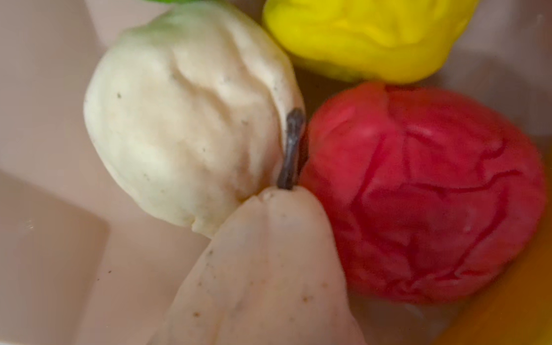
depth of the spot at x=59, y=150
0.12 metres
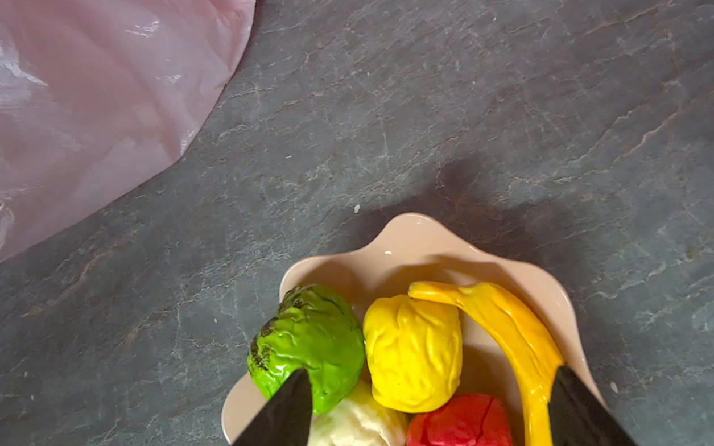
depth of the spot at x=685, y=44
0.24 metres
